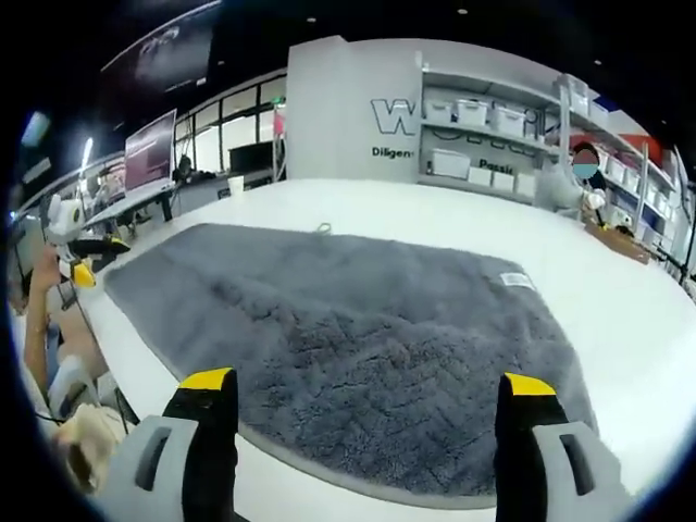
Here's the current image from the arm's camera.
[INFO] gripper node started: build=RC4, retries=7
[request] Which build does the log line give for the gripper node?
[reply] The log line gives the build as RC4.
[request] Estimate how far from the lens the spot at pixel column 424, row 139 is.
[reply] 231 cm
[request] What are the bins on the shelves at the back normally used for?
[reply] They are normally used for storing and organising things.
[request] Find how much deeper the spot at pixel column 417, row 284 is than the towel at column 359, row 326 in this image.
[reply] 6 cm
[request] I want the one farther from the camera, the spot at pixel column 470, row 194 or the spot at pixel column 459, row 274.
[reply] The spot at pixel column 470, row 194
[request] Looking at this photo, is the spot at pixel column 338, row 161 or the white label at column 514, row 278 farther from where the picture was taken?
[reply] The spot at pixel column 338, row 161
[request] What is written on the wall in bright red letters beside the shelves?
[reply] The letters on the wall beside the shelves are dark, not bright red.
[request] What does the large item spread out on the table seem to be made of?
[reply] Soft, fluffy fabric
